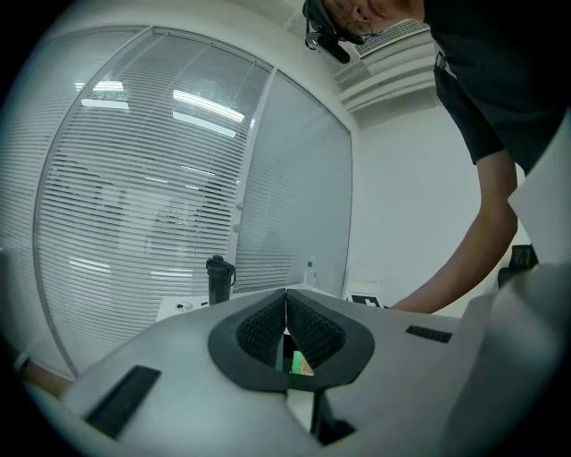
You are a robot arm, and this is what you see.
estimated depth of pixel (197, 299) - 48.9 centimetres
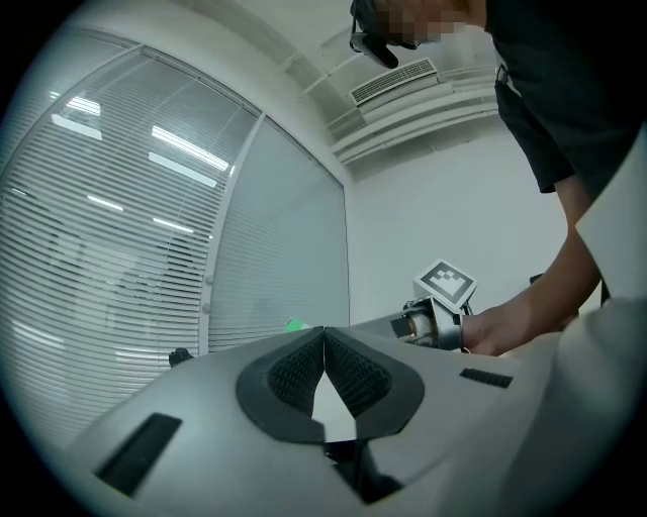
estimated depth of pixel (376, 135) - 158.4 centimetres
